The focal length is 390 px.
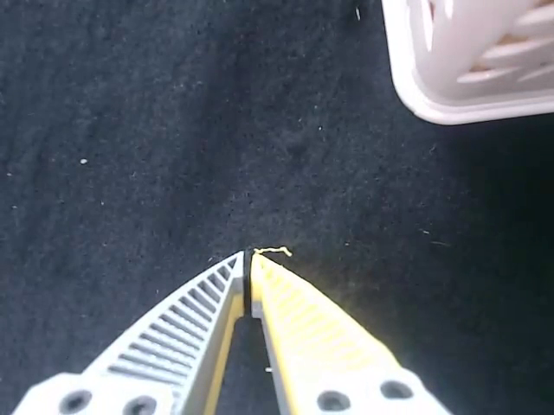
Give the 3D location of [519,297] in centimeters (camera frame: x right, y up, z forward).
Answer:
(8.6, -3.2, 13.4)

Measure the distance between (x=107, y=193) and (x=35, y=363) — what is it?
6.9cm

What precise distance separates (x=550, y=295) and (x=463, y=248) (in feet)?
0.106

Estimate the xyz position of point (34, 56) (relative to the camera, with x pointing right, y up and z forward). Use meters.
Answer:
(-0.093, 0.058, 0.156)

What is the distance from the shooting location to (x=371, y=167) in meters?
0.141

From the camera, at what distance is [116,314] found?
14.5 centimetres

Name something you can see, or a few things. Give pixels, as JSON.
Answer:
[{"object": "basket", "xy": [467, 86]}]

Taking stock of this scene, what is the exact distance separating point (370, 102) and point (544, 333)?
9.9 cm

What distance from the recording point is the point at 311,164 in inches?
5.62

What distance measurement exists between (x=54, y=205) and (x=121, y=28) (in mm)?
73

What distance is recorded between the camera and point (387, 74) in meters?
0.143

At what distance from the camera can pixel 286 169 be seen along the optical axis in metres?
0.143

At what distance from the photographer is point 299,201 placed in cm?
14.2

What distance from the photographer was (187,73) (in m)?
0.149

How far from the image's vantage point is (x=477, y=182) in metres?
0.137
